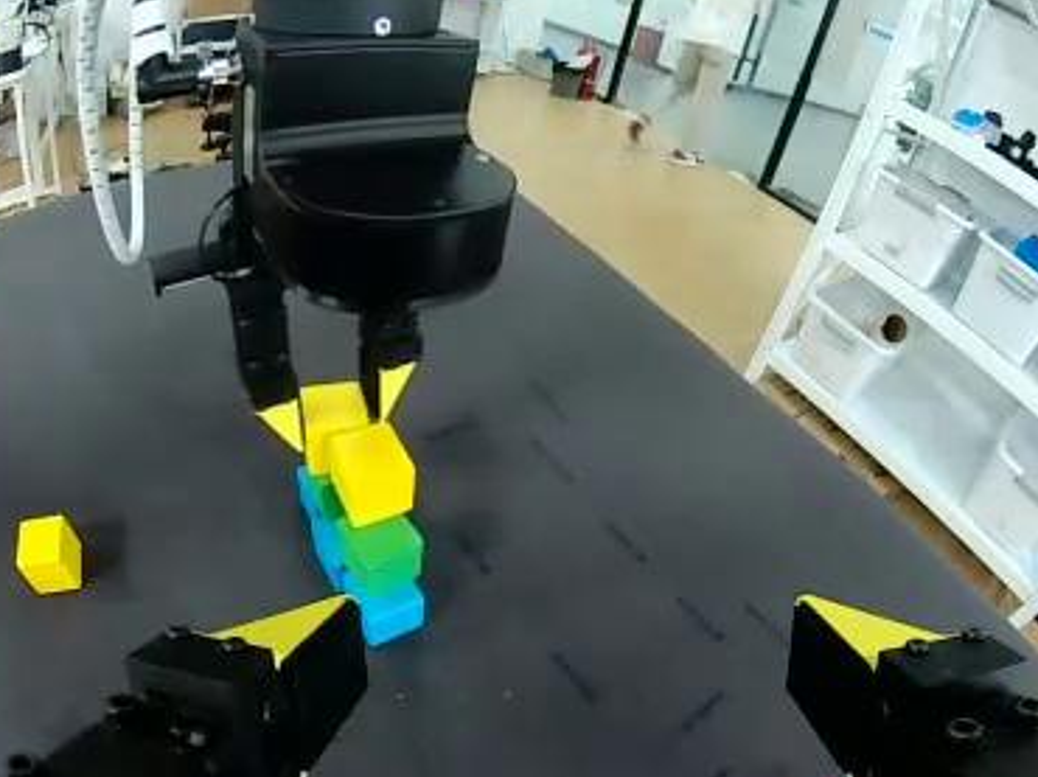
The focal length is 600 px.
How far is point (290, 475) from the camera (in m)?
0.32
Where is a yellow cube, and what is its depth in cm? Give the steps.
Location: (371, 467)
Edge pixels: (359, 429), (387, 518)
Apparent size = √((387 − 359)² + (518 − 429)²) = 93 px
Real size ≈ 4.0 cm
Depth = focal length × real size ÷ apparent size = 600 × 4.0 ÷ 93 = 25.8 cm
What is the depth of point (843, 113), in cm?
283.5
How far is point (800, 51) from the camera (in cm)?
279.5
